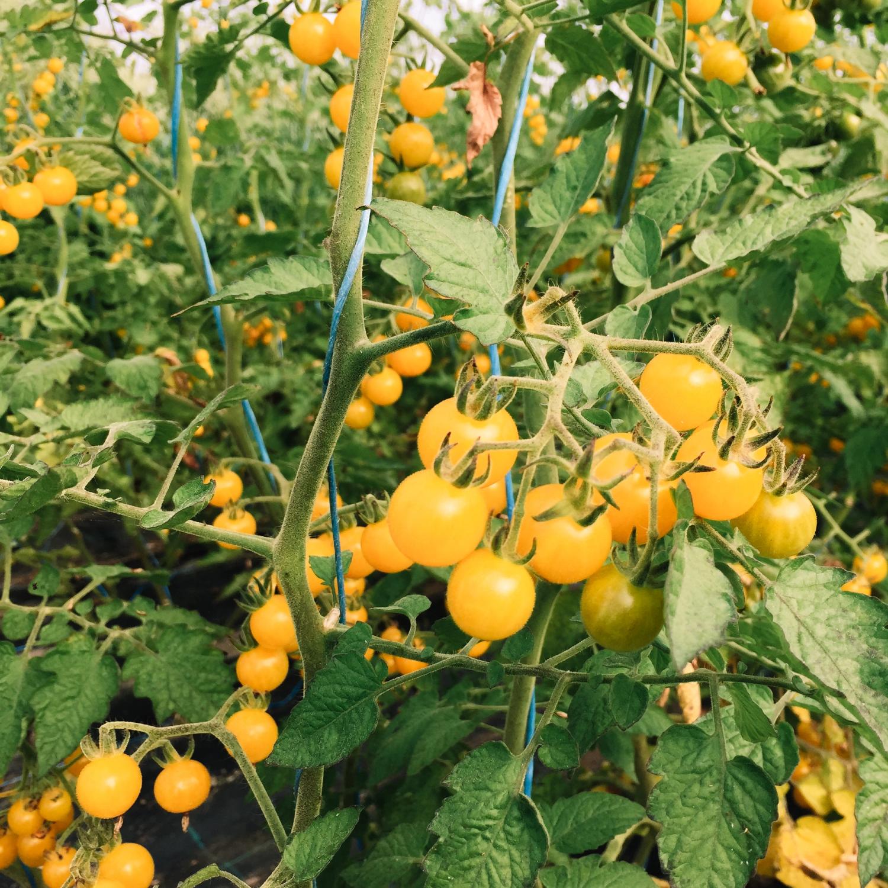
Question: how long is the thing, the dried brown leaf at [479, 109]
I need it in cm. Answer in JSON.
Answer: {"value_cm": 4.3}

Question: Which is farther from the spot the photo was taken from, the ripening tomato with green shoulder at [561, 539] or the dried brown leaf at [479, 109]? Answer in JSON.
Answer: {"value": "dried brown leaf"}

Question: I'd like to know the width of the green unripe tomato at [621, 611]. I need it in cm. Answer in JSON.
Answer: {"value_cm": 2.5}

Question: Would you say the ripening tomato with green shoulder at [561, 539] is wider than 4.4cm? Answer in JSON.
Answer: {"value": false}

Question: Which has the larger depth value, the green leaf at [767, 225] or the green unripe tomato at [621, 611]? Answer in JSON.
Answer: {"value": "green leaf"}

